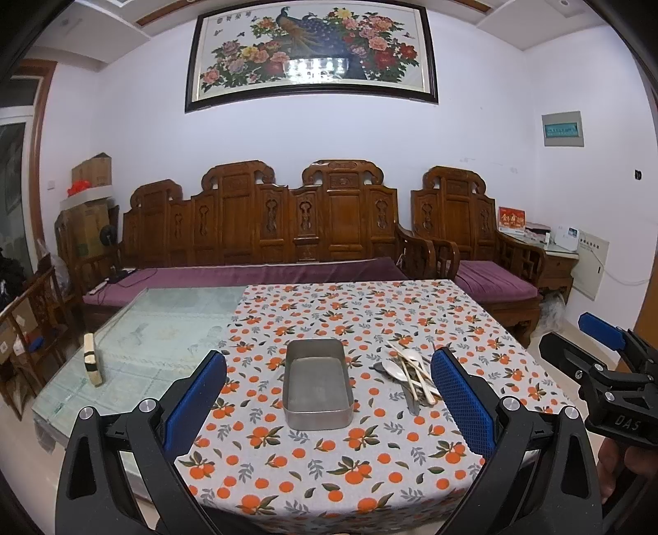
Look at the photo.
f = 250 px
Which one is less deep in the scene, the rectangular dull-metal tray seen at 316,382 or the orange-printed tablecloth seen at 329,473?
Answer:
The orange-printed tablecloth is closer to the camera.
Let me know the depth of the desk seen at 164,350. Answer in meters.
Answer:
Approximately 0.580 m.
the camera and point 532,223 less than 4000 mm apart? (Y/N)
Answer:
Y
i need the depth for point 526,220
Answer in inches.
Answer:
That's 61.8 in.
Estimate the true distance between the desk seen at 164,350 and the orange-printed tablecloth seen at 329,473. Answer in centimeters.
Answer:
I'd say 54.5 cm.
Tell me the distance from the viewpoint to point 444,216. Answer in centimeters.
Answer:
Estimated at 158.2 cm.
